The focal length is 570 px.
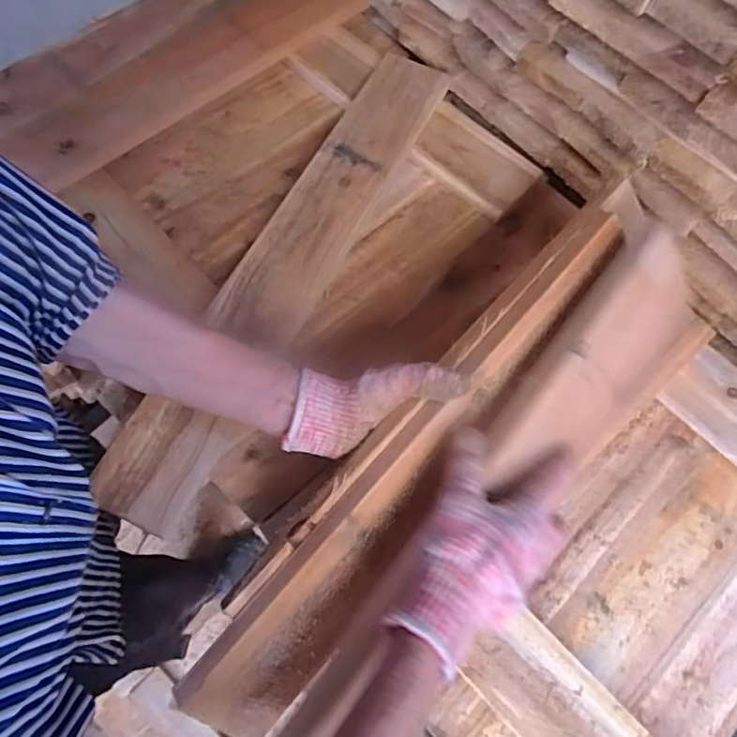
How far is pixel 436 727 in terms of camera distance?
496mm

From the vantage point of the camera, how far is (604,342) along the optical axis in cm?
44.3

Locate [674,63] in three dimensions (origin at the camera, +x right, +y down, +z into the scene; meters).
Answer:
(0.257, -0.256, 0.480)

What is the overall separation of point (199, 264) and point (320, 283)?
136mm

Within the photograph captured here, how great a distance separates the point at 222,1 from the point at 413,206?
35.3cm

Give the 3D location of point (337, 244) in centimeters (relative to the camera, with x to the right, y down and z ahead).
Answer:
(-3.2, -12.5, 57.5)

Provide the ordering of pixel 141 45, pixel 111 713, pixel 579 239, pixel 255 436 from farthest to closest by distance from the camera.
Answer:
1. pixel 111 713
2. pixel 141 45
3. pixel 255 436
4. pixel 579 239

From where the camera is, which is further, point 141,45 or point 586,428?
point 141,45

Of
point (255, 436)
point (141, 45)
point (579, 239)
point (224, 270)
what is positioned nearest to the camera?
point (579, 239)

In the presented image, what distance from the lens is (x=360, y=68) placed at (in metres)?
0.686

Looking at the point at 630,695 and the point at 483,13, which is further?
the point at 483,13

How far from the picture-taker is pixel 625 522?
56.7cm

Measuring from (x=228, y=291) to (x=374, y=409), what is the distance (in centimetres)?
20.4

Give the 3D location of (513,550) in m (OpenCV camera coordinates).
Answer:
(0.095, 0.120, 0.375)

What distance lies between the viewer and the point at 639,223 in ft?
1.733

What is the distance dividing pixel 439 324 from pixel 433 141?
0.727 ft

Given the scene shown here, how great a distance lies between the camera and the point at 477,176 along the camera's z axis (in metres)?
0.638

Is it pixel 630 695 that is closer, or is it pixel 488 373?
pixel 488 373

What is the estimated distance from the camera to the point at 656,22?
0.479m

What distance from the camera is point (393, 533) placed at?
436mm

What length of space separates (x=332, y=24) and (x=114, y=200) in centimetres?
34.5

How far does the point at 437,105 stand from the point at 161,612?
656mm

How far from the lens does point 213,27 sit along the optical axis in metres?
0.672
